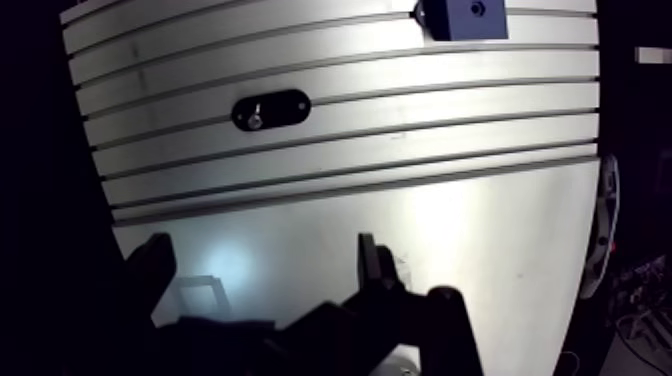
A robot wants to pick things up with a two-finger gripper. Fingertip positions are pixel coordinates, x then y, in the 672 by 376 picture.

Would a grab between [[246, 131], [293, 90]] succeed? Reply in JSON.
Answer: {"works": false, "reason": "slips"}

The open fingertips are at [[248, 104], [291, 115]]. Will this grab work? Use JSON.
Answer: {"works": false, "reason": "too_narrow"}

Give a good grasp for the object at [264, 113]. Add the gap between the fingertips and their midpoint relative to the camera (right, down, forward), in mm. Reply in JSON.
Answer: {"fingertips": [[263, 82], [277, 138]], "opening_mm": 77, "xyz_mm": [-80, -114, 486]}

